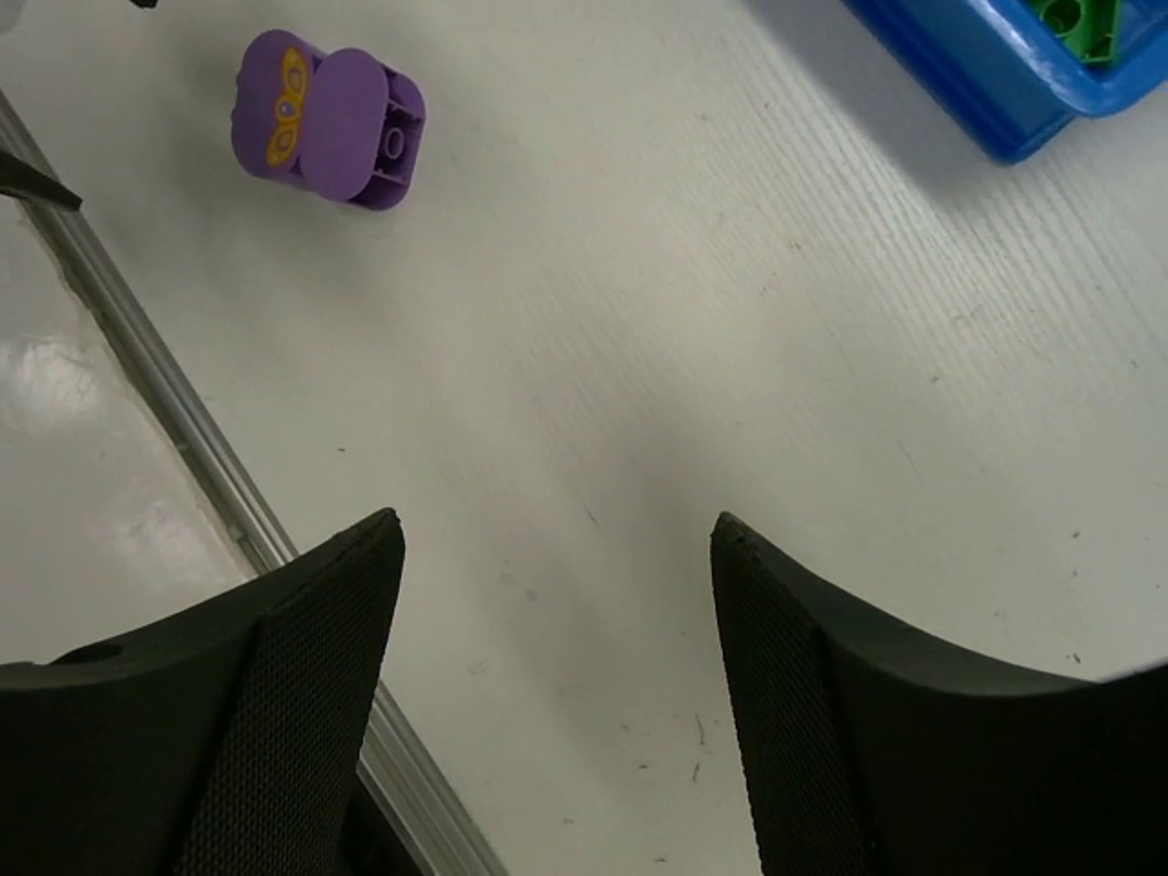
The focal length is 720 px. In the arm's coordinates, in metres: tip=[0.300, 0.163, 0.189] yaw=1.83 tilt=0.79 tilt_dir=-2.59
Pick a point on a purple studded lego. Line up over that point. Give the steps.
Purple studded lego: pixel (325, 126)
Where the gripper would land: (683, 433)
Offset right in the image ≈ -0.152 m
Offset up in the image ≈ 0.132 m
Image right, in the arm's axes = (cos(yaw), sin(yaw)) = (cos(1.83), sin(1.83)) = (-0.256, 0.967)
Image up, in the arm's axes = (-sin(yaw), cos(yaw)) = (-0.967, -0.256)
Move = offset right × image right + offset up × image up = -0.152 × (-0.256, 0.967) + 0.132 × (-0.967, -0.256) = (-0.089, -0.181) m
Goal = tip + move = (0.300, 0.163) + (-0.089, -0.181) = (0.211, -0.018) m
Length of the move = √((-0.089)² + (-0.181)²) = 0.202 m
Already lined up (within 0.02 m)? 0.202 ≥ 0.02, so no
